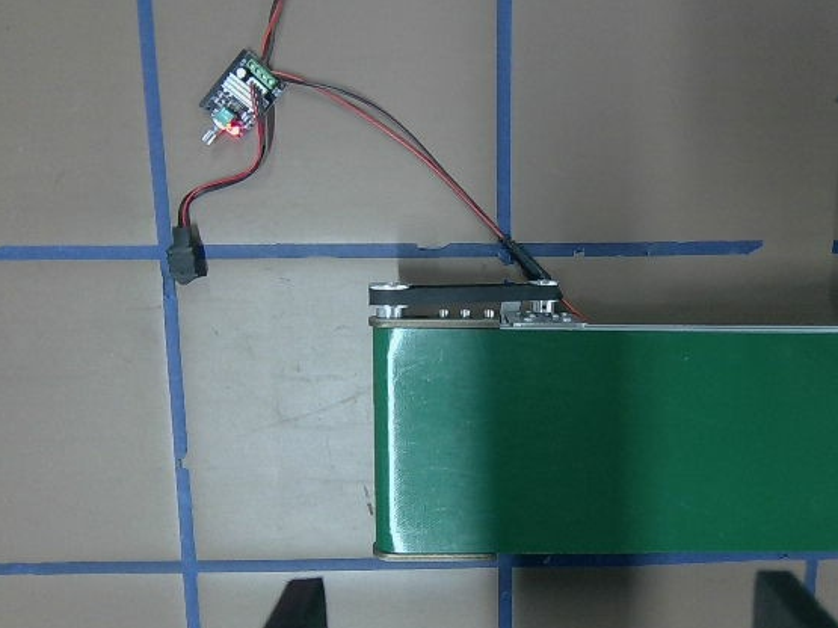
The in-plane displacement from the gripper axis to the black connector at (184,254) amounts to 216 mm left and 79 mm up.
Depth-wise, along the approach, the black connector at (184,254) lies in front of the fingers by 326 mm.
